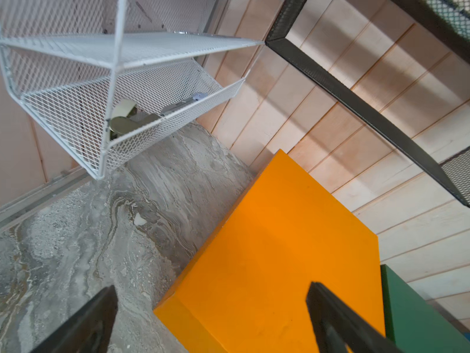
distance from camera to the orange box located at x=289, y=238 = 272 mm
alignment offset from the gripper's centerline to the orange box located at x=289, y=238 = right 105 mm, down 101 mm
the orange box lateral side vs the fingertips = right
